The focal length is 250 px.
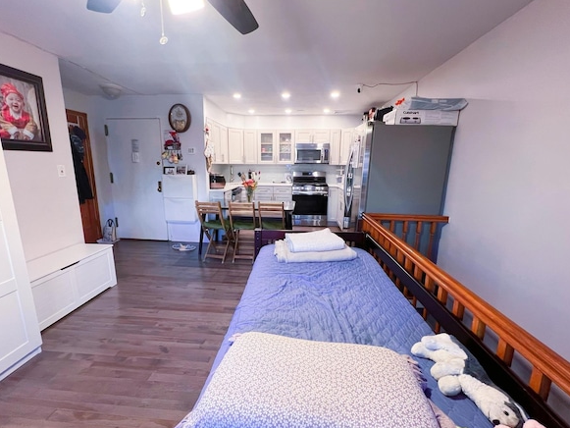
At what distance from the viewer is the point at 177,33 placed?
181cm

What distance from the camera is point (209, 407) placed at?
2.04 feet

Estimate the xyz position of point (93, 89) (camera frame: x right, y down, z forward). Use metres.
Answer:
(-2.66, -1.73, 3.29)

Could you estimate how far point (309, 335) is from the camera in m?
1.04

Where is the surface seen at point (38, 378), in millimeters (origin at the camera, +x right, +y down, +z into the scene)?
(-1544, 1028, 1493)

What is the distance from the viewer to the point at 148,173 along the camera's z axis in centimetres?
387

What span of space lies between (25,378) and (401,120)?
3266mm

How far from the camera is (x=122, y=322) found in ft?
6.68

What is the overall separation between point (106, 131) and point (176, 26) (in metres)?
2.89

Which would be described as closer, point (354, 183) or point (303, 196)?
point (354, 183)

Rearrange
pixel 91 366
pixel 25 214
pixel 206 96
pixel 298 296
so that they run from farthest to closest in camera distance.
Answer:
1. pixel 206 96
2. pixel 25 214
3. pixel 91 366
4. pixel 298 296

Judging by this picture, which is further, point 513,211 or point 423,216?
point 423,216

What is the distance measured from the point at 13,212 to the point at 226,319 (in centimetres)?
164

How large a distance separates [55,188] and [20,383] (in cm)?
165

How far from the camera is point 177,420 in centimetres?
128

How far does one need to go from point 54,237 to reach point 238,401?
274 cm

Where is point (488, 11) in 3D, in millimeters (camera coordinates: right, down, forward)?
(1286, -1288, 1588)

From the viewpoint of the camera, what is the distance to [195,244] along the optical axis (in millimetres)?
3955

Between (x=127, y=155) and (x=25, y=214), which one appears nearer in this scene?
(x=25, y=214)

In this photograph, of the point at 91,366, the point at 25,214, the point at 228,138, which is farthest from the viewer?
the point at 228,138

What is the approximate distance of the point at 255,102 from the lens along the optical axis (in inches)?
159

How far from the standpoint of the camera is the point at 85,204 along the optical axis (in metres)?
3.62

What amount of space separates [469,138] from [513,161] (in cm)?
49
